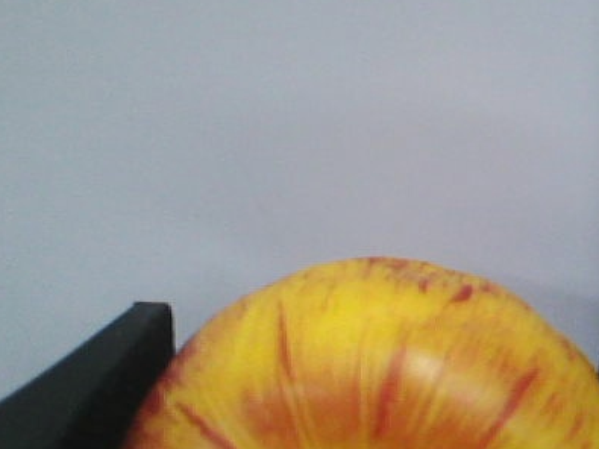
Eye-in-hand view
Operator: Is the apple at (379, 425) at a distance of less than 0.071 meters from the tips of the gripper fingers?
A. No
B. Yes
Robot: B.
